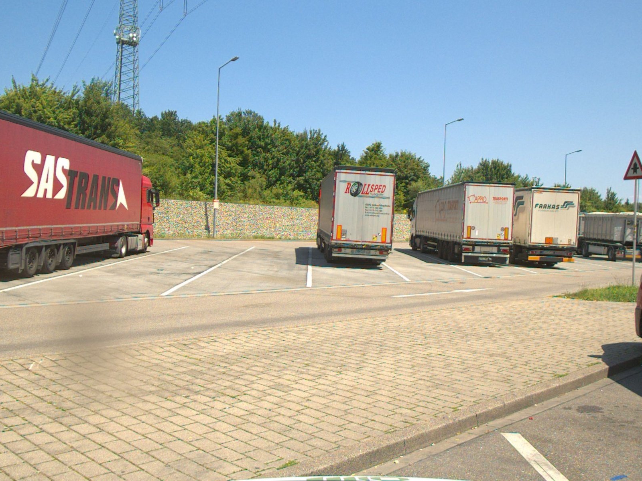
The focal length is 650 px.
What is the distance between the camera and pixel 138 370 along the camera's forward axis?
254 inches

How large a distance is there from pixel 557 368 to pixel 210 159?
46211 mm

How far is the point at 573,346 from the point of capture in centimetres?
876

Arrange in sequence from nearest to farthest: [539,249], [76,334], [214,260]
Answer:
[76,334] < [214,260] < [539,249]

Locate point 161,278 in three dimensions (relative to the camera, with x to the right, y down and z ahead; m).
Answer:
(-4.75, 1.08, 19.35)

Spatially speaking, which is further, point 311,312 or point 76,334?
point 311,312

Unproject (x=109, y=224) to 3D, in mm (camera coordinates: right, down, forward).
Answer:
(-7768, -574, 23861)

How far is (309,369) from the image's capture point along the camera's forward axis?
6.66m

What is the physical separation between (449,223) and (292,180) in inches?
1009

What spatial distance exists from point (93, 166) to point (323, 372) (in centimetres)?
1742

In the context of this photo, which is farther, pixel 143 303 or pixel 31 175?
pixel 31 175

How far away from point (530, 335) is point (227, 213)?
41.7m

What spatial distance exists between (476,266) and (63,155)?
786 inches

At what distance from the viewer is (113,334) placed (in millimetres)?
9303

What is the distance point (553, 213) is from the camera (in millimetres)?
33032

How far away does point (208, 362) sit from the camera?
22.8 ft

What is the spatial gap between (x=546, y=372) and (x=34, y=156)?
582 inches

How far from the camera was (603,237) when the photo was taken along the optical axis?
48.2m

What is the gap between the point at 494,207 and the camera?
32088mm

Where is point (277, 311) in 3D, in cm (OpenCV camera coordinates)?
(-84, 131, 1249)

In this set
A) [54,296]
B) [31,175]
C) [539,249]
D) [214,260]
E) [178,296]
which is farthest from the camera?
[539,249]

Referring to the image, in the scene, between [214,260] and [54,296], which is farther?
[214,260]

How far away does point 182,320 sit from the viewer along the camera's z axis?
10951 mm
